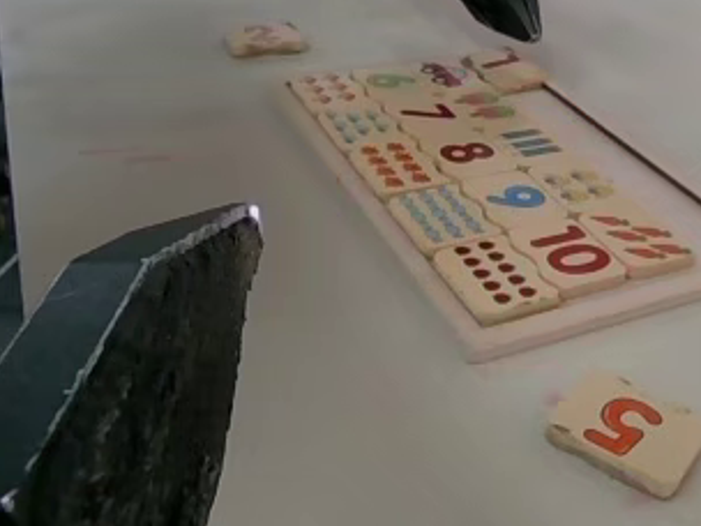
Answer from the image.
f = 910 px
In the camera's frame, with x right, y down, z forward, what is the (x, y, z) position of the number tile in inches? Answer: [1.6, 2.5, 8.7]
